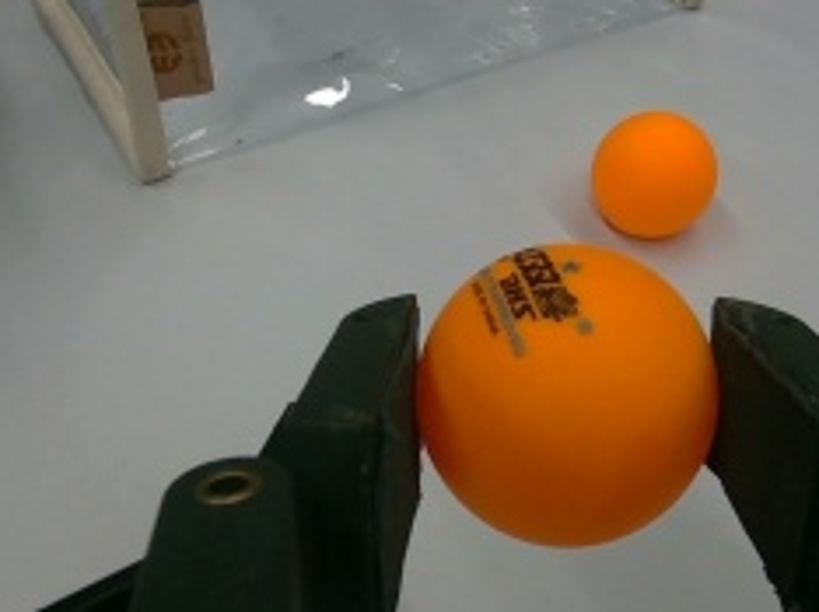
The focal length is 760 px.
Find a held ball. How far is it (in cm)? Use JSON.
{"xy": [568, 393], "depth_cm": 6.9}
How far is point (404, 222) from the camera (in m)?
0.250
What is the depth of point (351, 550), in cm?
6.9
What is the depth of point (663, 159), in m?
0.229
